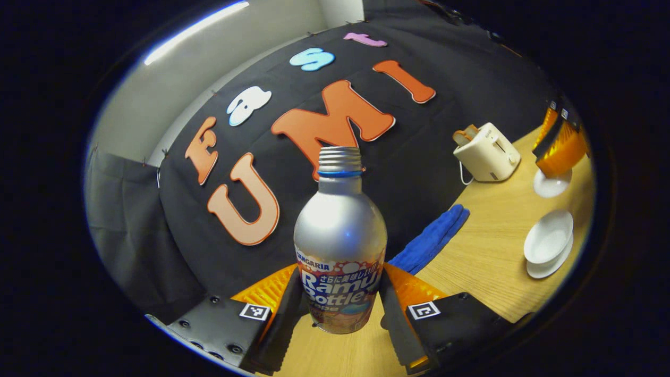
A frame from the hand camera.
The spot at [243, 139] sits 534 millimetres from the camera.
The nearer to the camera, of the silver bottle at pixel [339, 232] and the spot at [226, 275], is the silver bottle at pixel [339, 232].
From the look of it, the spot at [369, 285] is 91 millimetres from the camera.
The spot at [200, 249] lies at roughly 481 millimetres from the camera.
From the lens, the spot at [328, 308] is about 91 millimetres away.
The camera is separated from the spot at [249, 143] by 529 millimetres.
Relative to the camera, the spot at [202, 262] sits at a depth of 466 millimetres.
